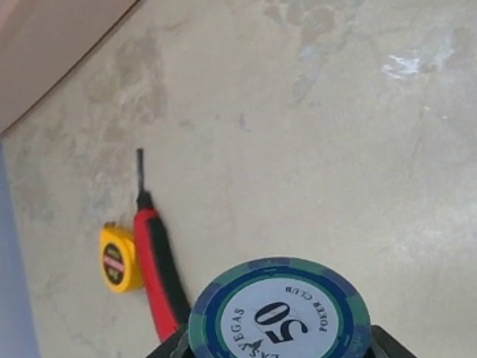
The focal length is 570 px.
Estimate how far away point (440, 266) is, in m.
0.32
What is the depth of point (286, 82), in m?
0.39
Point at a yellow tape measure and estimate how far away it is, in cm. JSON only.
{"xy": [120, 271], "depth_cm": 52.5}
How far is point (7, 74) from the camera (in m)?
0.54
